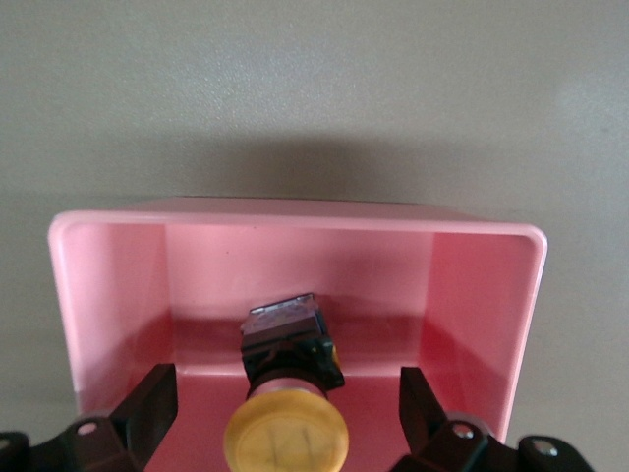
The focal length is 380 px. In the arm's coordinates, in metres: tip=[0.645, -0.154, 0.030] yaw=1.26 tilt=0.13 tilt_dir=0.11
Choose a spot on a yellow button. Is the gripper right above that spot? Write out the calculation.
Yellow button: at (287, 441)
Spot straight below the gripper: (291, 338)
Error right in the picture ≈ -0.001 m
Error up in the picture ≈ 0.012 m, ignoring height (the point only appears below the landing spot because of the viewpoint)
Picture right, in the arm's axes = (cos(yaw), sin(yaw)) = (cos(1.26), sin(1.26)) = (0.306, 0.952)
Picture up, in the arm's axes = (-sin(yaw), cos(yaw)) = (-0.952, 0.306)
Move = error right · picture right + error up · picture up = -0.001 · (0.306, 0.952) + 0.012 · (-0.952, 0.306) = (-0.012, 0.003) m
Goal = tip + move = (0.645, -0.154) + (-0.012, 0.003) = (0.633, -0.151) m
Length of the move = √((-0.012)² + 0.003²) = 0.012 m
Lined up (within 0.02 m)? 0.012 < 0.02, so yes
